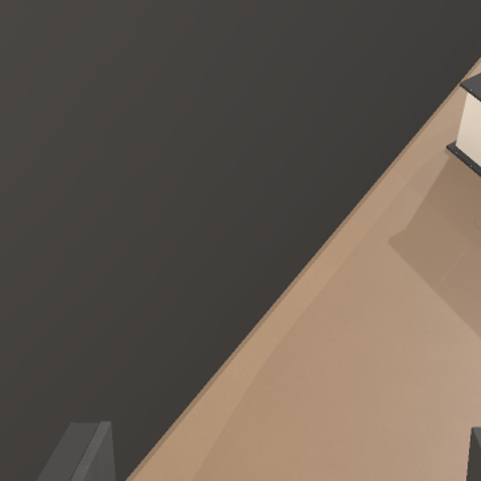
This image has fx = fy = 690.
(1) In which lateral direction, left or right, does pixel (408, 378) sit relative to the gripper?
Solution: Right
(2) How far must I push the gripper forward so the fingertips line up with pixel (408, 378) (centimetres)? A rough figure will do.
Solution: 3 cm
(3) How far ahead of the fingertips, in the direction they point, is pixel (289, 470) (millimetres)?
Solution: 15 mm
